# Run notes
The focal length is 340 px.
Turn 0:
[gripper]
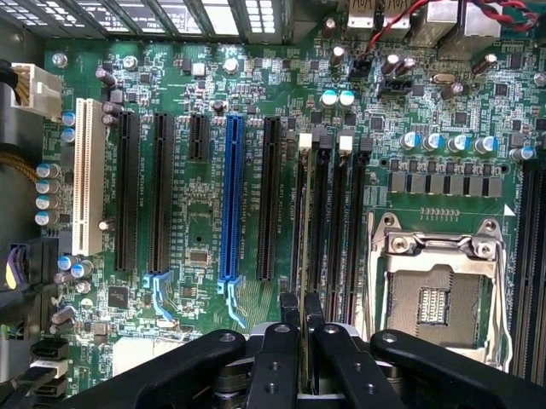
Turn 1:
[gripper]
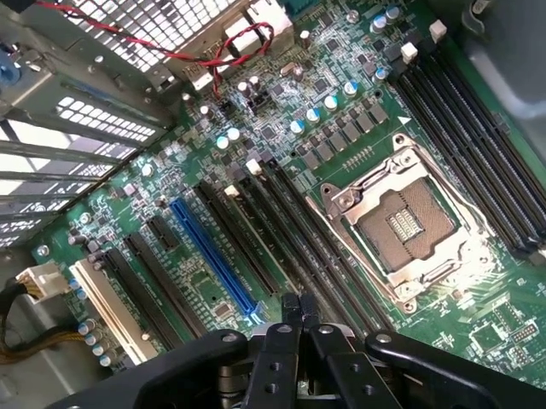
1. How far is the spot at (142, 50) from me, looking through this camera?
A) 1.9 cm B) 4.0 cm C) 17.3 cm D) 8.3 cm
C
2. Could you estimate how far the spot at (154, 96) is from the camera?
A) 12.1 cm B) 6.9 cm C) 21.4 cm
C
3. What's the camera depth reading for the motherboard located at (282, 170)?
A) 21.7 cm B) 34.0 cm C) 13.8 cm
A
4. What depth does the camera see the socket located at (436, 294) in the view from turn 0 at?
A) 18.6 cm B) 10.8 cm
A
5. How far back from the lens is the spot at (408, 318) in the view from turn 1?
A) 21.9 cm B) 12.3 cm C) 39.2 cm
A
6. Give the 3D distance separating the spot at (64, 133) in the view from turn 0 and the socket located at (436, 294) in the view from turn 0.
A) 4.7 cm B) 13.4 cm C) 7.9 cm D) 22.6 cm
D
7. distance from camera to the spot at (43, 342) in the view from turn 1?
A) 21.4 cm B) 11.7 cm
A
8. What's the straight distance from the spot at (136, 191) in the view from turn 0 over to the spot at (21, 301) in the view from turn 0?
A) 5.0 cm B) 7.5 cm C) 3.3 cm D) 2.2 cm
B
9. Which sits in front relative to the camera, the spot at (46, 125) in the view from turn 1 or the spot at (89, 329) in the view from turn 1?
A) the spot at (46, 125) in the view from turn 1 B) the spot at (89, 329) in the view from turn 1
A
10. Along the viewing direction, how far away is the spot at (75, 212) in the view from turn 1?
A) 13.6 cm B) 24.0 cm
B
